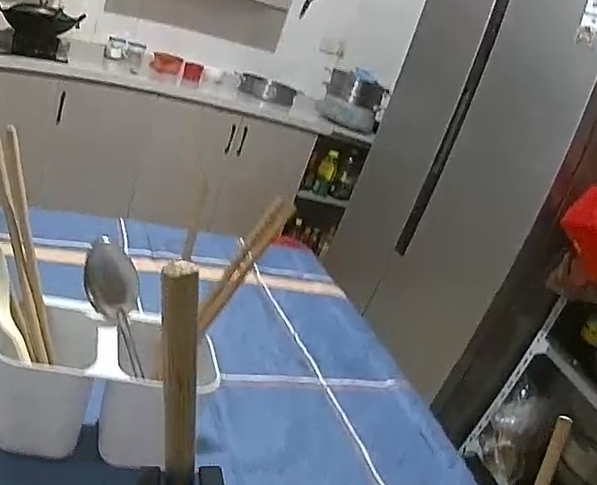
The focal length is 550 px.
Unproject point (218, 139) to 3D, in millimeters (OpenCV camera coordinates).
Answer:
(-340, -460, 2399)

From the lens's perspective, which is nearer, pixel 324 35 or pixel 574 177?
pixel 574 177

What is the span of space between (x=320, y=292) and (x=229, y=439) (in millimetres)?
368

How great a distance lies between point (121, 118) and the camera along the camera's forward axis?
2.18 m

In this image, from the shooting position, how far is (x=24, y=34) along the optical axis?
6.803 ft

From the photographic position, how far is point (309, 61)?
2.98 m

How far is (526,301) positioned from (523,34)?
2.795 ft

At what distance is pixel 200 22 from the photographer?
8.668ft

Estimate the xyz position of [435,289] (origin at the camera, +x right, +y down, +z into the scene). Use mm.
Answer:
(465, 144, 1828)

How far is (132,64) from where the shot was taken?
97.22 inches

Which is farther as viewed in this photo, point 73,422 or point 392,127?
point 392,127

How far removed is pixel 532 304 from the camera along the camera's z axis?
5.529 ft

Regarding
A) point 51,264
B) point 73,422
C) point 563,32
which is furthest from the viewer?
point 563,32

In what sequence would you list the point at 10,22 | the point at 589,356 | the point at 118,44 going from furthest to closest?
the point at 118,44 → the point at 10,22 → the point at 589,356

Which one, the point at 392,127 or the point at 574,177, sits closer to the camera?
the point at 574,177

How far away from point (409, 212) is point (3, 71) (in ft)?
5.36

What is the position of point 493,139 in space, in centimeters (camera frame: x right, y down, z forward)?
(63.8, -34.7, 169.6)

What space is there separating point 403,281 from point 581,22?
110.3 centimetres

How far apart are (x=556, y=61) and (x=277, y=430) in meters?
1.49

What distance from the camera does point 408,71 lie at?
210.1 centimetres

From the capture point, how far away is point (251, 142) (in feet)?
8.12

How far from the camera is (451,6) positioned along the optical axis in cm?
191.6

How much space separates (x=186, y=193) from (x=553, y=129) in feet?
5.22
